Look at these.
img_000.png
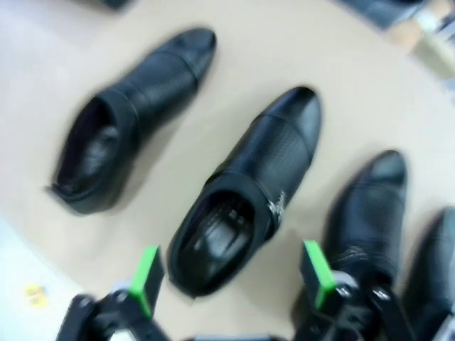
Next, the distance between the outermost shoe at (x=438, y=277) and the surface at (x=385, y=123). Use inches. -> 9.3 inches.
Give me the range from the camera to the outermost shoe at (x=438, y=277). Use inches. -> 9.8 inches.
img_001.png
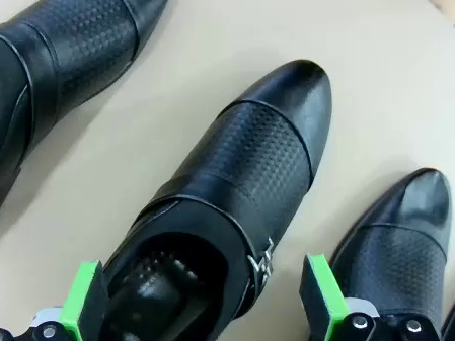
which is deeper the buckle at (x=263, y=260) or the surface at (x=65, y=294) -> The surface at (x=65, y=294).
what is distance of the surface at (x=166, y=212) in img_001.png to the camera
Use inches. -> 6.8 inches.
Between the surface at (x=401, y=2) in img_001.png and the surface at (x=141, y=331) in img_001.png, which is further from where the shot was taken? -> The surface at (x=401, y=2) in img_001.png.
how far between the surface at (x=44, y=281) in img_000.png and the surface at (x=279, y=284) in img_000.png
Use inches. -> 18.7 inches.
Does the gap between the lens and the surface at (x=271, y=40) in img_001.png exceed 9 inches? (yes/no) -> Yes.
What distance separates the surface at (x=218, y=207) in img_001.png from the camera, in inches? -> 6.9 inches.
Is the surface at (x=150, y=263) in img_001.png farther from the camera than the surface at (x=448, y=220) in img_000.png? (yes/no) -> No.
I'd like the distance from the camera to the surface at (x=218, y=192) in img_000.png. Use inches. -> 8.4 inches.
